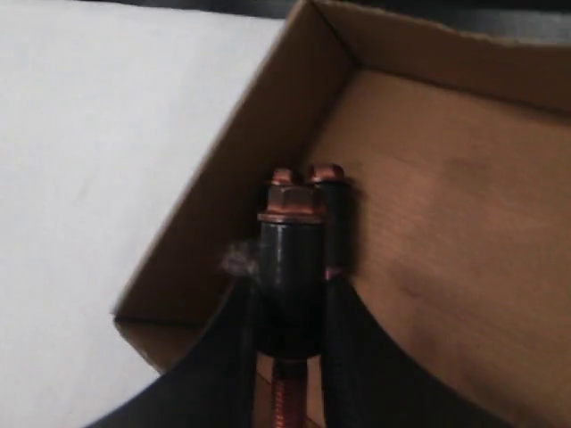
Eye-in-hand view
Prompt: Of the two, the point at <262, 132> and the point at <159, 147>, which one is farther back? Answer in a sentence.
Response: I think the point at <159, 147>.

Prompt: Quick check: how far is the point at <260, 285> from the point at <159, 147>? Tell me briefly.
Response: Estimated: 191mm.

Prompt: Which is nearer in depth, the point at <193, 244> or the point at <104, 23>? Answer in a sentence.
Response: Pretty sure it's the point at <193, 244>.

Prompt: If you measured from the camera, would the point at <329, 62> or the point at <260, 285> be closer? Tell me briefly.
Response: Going with the point at <260, 285>.

